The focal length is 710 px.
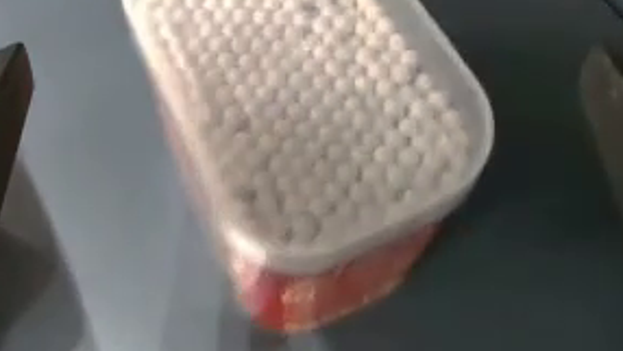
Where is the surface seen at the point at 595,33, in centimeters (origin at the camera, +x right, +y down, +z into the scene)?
(10.0, -5.0, 25.8)

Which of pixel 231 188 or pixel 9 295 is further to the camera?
pixel 9 295

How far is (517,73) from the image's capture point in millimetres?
249

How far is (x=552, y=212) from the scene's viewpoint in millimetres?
225

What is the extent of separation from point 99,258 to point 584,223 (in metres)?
0.14

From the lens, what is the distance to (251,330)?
0.667ft

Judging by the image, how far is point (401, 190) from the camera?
0.443ft

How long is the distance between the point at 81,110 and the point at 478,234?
0.13 metres

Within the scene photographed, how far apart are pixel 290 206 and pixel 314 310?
2.38 inches

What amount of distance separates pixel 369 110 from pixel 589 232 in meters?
0.11

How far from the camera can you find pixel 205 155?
140mm

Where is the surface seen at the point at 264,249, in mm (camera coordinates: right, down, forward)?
(-9, 13, 135)

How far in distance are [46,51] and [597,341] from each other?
0.20m

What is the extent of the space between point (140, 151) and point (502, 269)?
0.379 ft

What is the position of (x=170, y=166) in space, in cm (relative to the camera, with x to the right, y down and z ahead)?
(-4.5, -0.3, 22.7)

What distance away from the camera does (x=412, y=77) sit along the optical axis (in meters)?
0.14

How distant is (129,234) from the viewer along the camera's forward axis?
0.700ft

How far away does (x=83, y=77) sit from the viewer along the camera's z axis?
0.791 feet

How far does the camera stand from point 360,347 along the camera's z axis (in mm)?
204
